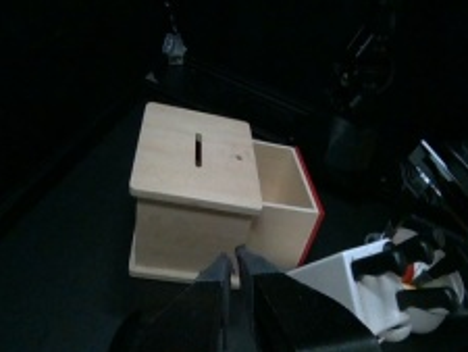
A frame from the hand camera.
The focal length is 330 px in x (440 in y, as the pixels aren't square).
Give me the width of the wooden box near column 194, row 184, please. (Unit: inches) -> Around 5.3 inches, I'd say.
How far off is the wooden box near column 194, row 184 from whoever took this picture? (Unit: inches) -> Close to 13.4 inches.
